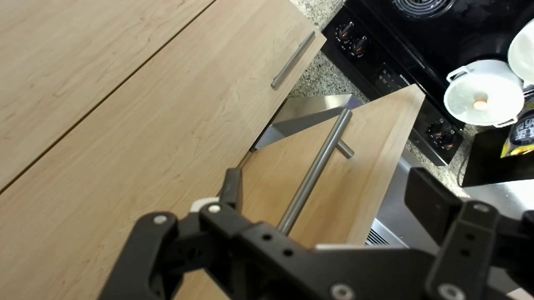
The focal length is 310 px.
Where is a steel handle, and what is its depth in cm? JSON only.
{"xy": [305, 44], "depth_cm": 73.5}
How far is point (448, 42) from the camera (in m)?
1.186
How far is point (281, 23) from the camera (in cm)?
72.9
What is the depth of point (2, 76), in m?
0.456
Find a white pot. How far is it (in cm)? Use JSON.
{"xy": [484, 98], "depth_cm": 115.5}
